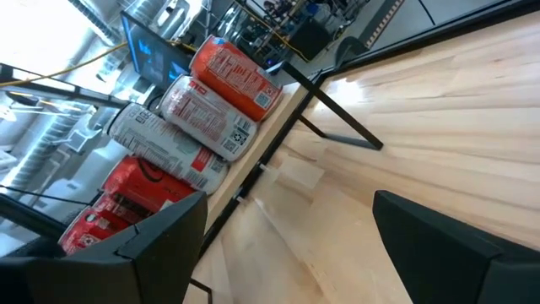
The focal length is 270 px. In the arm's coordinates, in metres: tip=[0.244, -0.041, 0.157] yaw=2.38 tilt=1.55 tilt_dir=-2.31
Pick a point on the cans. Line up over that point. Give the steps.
Cans: pixel (211, 93)
Spot straight below the gripper: below the picture
Error right in the picture ≈ -0.055 m
Error up in the picture ≈ 0.261 m
Picture right, in the arm's axes = (cos(yaw), sin(yaw)) = (cos(2.38), sin(2.38)) = (-0.724, 0.690)
Picture up, in the arm's axes = (-sin(yaw), cos(yaw)) = (-0.690, -0.724)
Move = error right × picture right + error up × picture up = -0.055 × (-0.724, 0.690) + 0.261 × (-0.690, -0.724) = (-0.140, -0.227) m
Goal = tip + move = (0.244, -0.041) + (-0.140, -0.227) = (0.104, -0.268) m
Distance to move = √((-0.140)² + (-0.227)²) = 0.267 m
Lined up before moving (within 0.02 m)? 0.267 ≥ 0.02, so no
